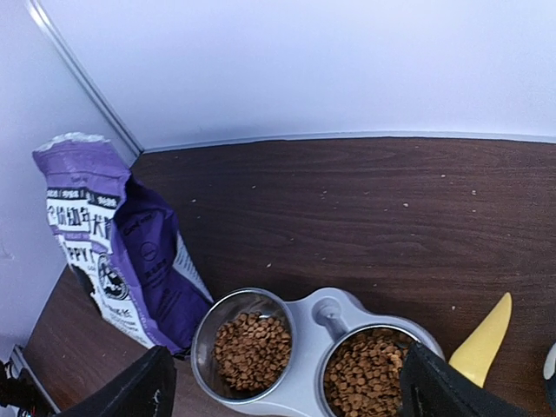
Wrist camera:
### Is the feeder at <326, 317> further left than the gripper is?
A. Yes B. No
B

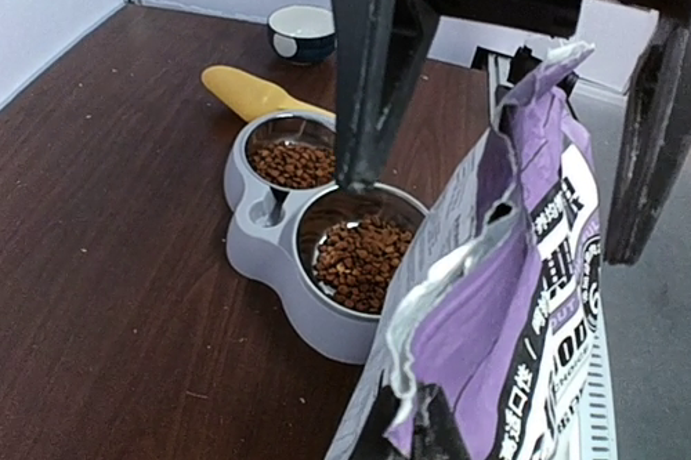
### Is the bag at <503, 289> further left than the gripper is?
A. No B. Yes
A

